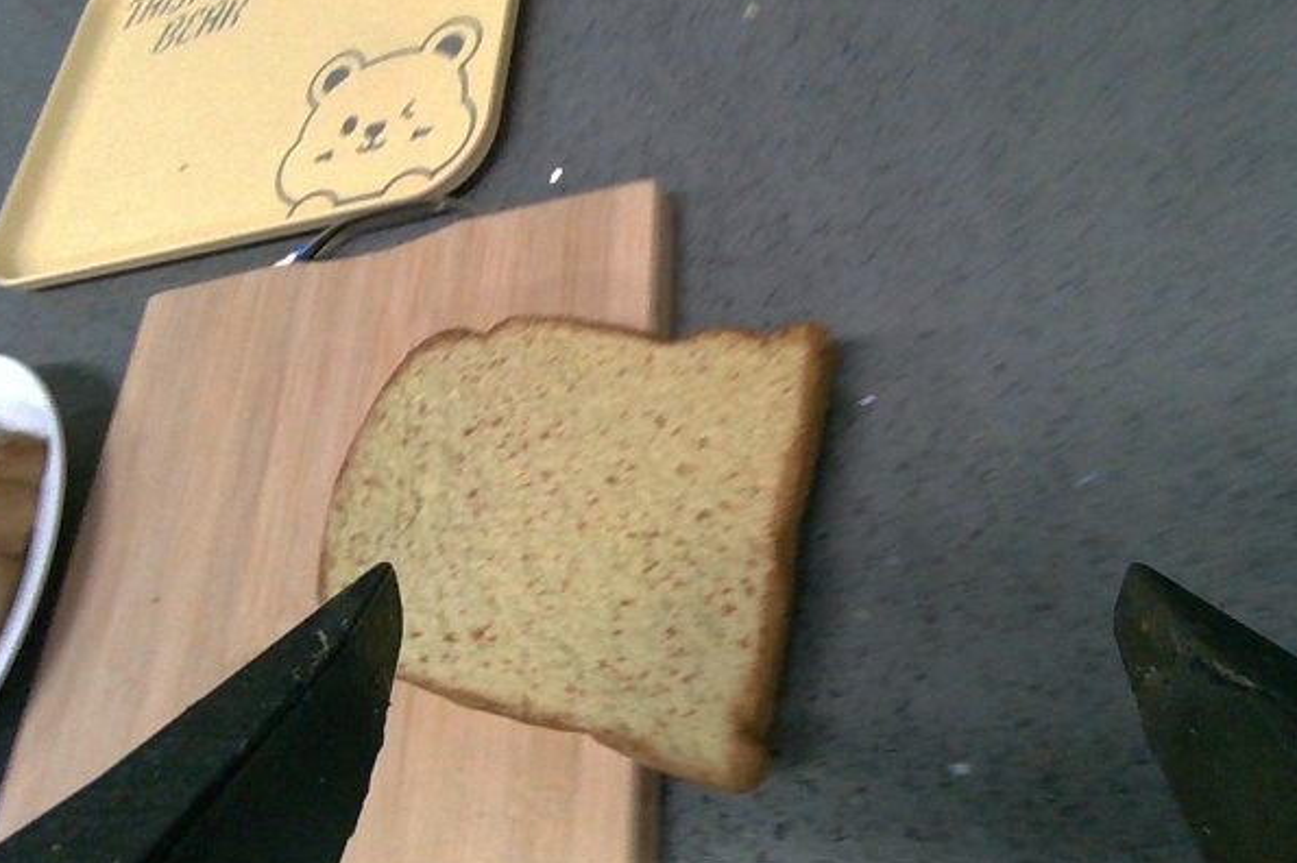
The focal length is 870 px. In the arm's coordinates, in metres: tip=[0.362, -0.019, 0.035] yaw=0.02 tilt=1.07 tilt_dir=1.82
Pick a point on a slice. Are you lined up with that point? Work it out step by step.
Slice: pixel (578, 493)
Where the gripper would land if it went straight down: (909, 732)
Gap right in the picture ~ -0.075 m
Gap up in the picture ~ 0.060 m
Picture right, in the arm's axes = (cos(yaw), sin(yaw)) = (cos(0.02), sin(0.02)) = (1.000, 0.020)
Picture up, in the arm's axes = (-sin(yaw), cos(yaw)) = (-0.020, 1.000)
Move = gap right * picture right + gap up * picture up = -0.075 * (1.000, 0.020) + 0.060 * (-0.020, 1.000) = (-0.076, 0.058) m
Goal = tip + move = (0.362, -0.019) + (-0.076, 0.058) = (0.286, 0.039) m
Length of the move = sqrt((-0.076)**2 + 0.058**2) = 0.096 m
Lined up (within 0.02 m)? 0.096 >= 0.02, so no
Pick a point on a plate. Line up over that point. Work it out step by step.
Plate: pixel (11, 399)
Where the gripper would land if it went straight down: (909, 732)
Gap right in the picture ~ -0.337 m
Gap up in the picture ~ 0.135 m
Picture right, in the arm's axes = (cos(yaw), sin(yaw)) = (cos(0.02), sin(0.02)) = (1.000, 0.020)
Picture up, in the arm's axes = (-sin(yaw), cos(yaw)) = (-0.020, 1.000)
Move = gap right * picture right + gap up * picture up = -0.337 * (1.000, 0.020) + 0.135 * (-0.020, 1.000) = (-0.340, 0.128) m
Goal = tip + move = (0.362, -0.019) + (-0.340, 0.128) = (0.022, 0.109) m
Length of the move = sqrt((-0.340)**2 + 0.128**2) = 0.363 m
Lined up before moving (within 0.02 m)? 0.363 >= 0.02, so no
